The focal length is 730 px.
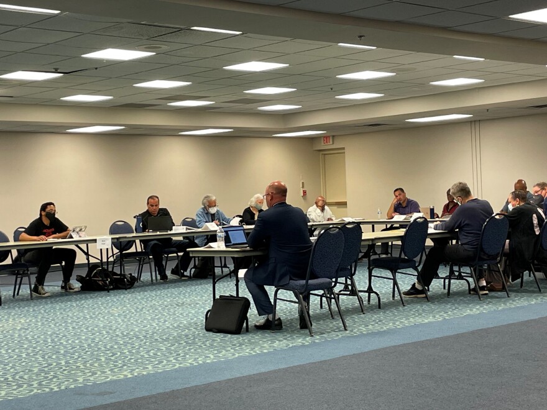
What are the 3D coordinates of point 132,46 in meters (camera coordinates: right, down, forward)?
(-1.49, -1.67, 7.75)

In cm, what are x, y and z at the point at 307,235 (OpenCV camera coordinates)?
(32, 28, 673)

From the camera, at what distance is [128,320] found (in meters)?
7.61

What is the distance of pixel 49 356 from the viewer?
5945mm

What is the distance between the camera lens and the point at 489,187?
616 inches

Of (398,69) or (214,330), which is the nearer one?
(214,330)

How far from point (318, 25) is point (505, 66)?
465cm

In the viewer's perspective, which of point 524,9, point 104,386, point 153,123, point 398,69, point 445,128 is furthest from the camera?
point 445,128

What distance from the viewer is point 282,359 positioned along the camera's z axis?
5477 mm

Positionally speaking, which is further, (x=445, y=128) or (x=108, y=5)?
(x=445, y=128)

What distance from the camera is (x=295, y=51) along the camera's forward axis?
328 inches

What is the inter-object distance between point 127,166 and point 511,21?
10.3m

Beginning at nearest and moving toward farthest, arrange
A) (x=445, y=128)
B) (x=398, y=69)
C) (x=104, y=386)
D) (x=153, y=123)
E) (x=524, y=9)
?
(x=104, y=386) → (x=524, y=9) → (x=398, y=69) → (x=153, y=123) → (x=445, y=128)

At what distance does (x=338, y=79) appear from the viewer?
1064 centimetres

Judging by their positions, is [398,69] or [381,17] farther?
[398,69]

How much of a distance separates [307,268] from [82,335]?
2.21 m

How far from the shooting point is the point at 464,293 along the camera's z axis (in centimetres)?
875

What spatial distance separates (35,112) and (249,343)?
769 cm

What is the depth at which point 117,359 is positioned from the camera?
5.72m

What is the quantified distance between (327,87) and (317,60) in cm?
248

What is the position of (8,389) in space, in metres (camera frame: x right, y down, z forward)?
(-1.77, 1.23, 4.90)

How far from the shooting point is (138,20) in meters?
5.93

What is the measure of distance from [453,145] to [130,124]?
7.14 m
